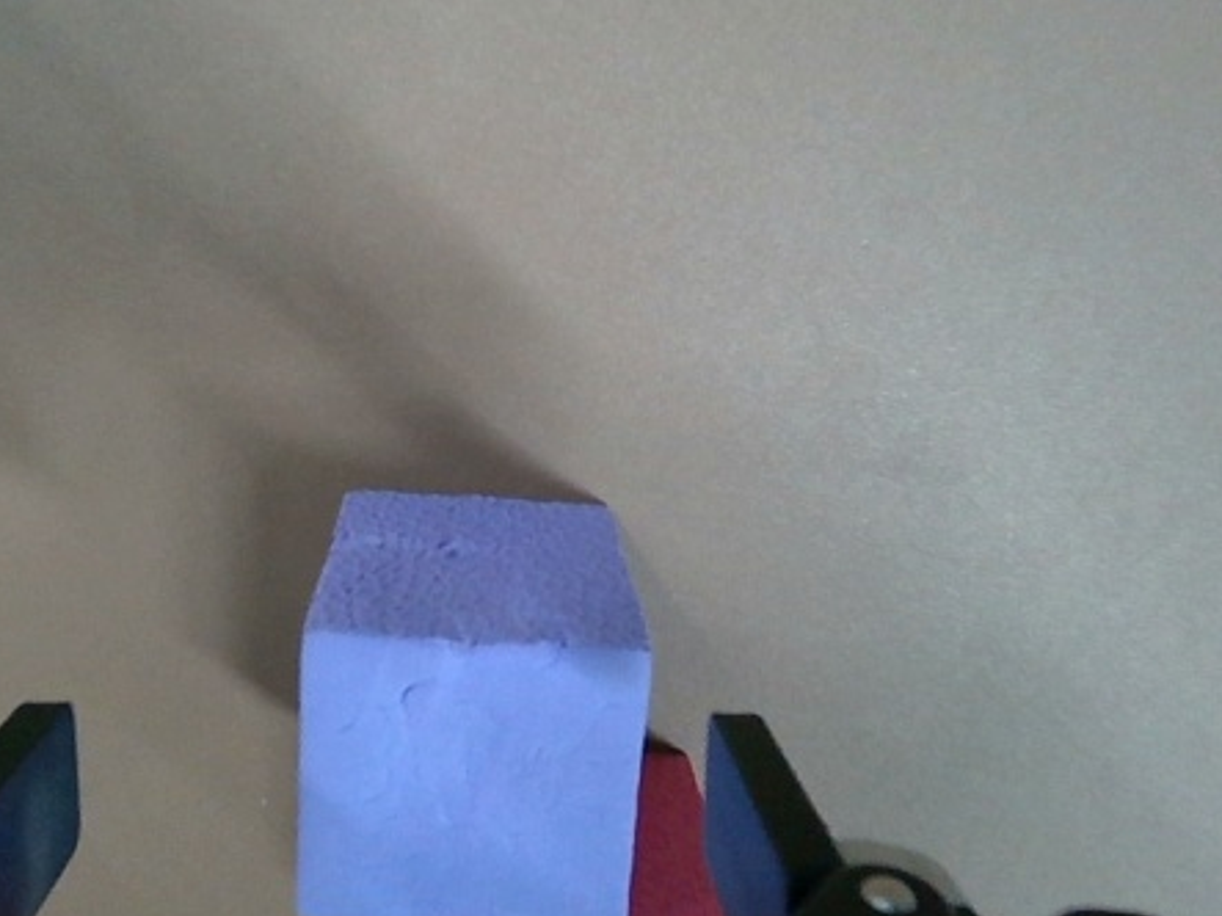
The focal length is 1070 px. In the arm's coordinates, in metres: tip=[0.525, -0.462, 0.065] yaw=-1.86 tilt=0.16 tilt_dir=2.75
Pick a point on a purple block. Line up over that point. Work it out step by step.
Purple block: at (467, 724)
Where the gripper would land: (399, 719)
Gap right in the image ≈ 0.011 m
Gap up in the image ≈ -0.001 m
Image right, in the arm's axes = (cos(yaw), sin(yaw)) = (cos(-1.86), sin(-1.86)) = (-0.285, -0.958)
Image up, in the arm's axes = (-sin(yaw), cos(yaw)) = (0.958, -0.285)
Move = gap right * image right + gap up * image up = 0.011 * (-0.285, -0.958) + (-0.001) * (0.958, -0.285) = (-0.004, -0.010) m
New position = tip + move = (0.525, -0.462) + (-0.004, -0.010) = (0.521, -0.472) m
Length of the move = sqrt((-0.004)^2 + (-0.010)^2) = 0.011 m
Lined up already (within 0.02 m)? 0.011 < 0.02, so yes
